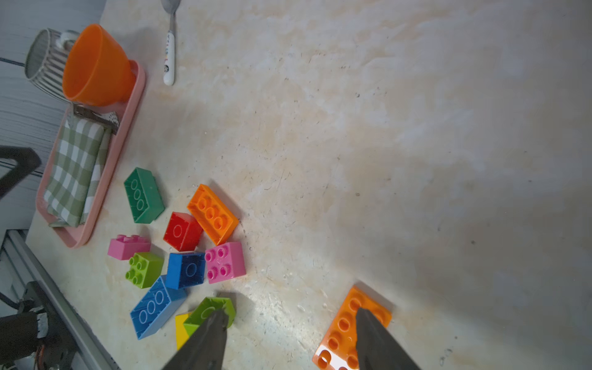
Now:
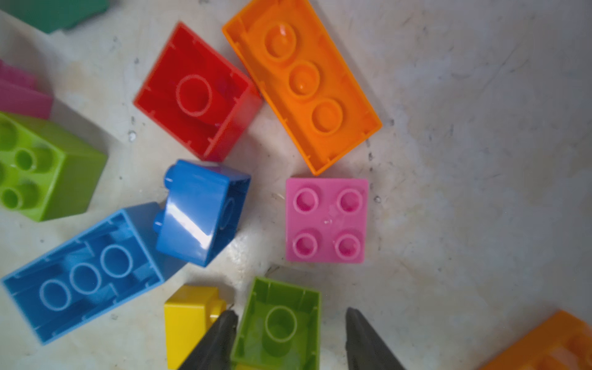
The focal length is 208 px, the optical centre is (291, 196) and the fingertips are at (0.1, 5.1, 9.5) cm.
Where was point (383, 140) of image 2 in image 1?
[247, 223]
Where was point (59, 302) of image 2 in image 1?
[143, 320]
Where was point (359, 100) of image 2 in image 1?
[227, 213]
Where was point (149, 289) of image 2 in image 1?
[167, 306]
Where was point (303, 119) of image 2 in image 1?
[213, 226]
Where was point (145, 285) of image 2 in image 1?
[166, 305]
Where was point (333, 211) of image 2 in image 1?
[217, 258]
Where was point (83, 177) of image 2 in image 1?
[155, 268]
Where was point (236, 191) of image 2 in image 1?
[195, 260]
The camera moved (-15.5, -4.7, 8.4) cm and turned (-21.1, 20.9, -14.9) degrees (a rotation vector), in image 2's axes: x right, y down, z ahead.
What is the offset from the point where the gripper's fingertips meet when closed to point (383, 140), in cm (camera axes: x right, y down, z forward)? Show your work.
In image 1: (247, 223)
Lens distortion: small
Without the rotation = (247, 223) rotated by (21.1, -20.9, 14.9) degrees = (158, 117)
Disparity in x = 158 − 383 = -225 px
Pixels from centre = 158 − 291 = -133 px
Depth = (focal length × move right − pixels from centre × move ahead) / disparity = (208 × (-15.5) − (-133) × 8.4) / (-225) = (-3224 − (-1117.2)) / (-225) = -2106.8 / (-225) = 9.4 cm
Right of the camera ≈ 4.1 cm
Down from the camera ≈ -2.3 cm
Offset = (right, down, depth) − fingertips = (4.1, -2.3, 9.4) − (0.1, 5.1, 9.5) = (4.0, -7.4, -0.1) cm
Between the fingers? no
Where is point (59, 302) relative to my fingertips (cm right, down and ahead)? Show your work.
In image 1: (143, 320)
Lens distortion: small, but non-square pixels can throw off triangulation
Depth ≈ 9.0 cm
Right of the camera ≈ -10.1 cm
Down from the camera ≈ 4.3 cm
Offset = (right, down, depth) − fingertips = (-10.1, 4.3, 9.0) − (0.1, 5.1, 9.5) = (-10.2, -0.8, -0.5) cm
Between the fingers? no
